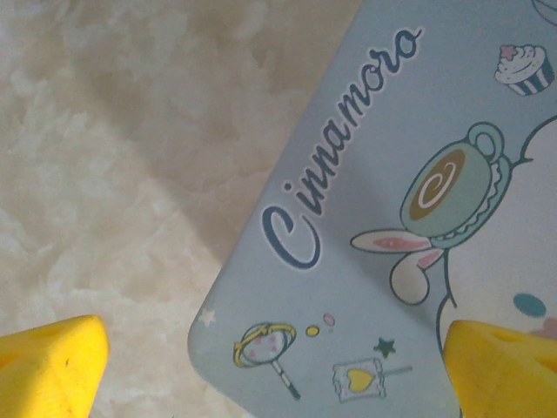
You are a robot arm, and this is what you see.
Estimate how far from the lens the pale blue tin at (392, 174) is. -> 0.099 metres
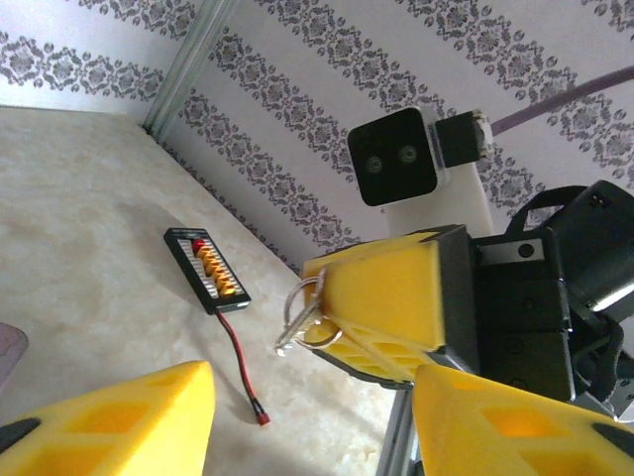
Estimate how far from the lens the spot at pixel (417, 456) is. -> 0.546 metres
